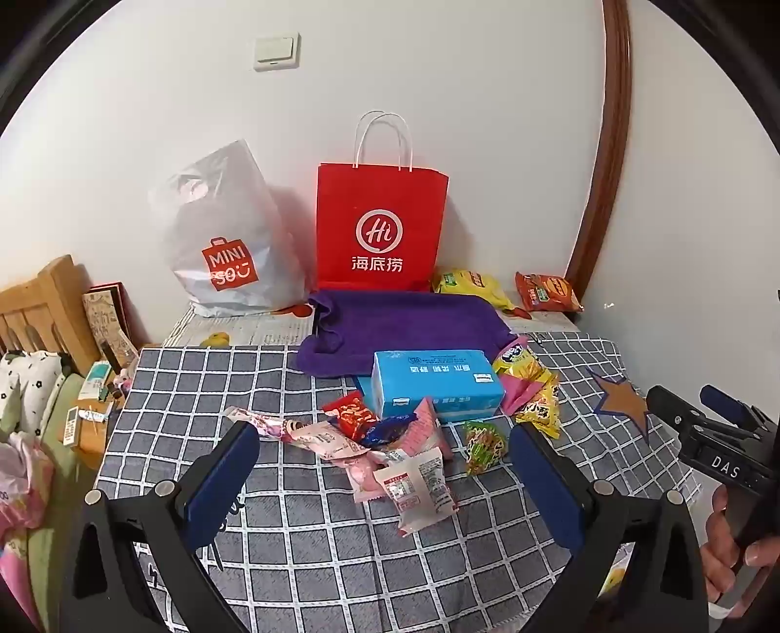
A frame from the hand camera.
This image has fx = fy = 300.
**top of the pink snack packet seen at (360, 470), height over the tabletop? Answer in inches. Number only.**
1.2

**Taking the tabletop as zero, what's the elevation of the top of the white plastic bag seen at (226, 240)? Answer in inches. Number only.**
11.4

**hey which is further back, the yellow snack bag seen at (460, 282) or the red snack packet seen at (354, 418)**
yellow snack bag

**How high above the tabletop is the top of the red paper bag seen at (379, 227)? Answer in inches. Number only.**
10.1

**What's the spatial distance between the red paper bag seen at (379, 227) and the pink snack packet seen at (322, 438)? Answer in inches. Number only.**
14.8

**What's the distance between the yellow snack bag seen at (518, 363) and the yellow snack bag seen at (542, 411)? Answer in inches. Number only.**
3.0

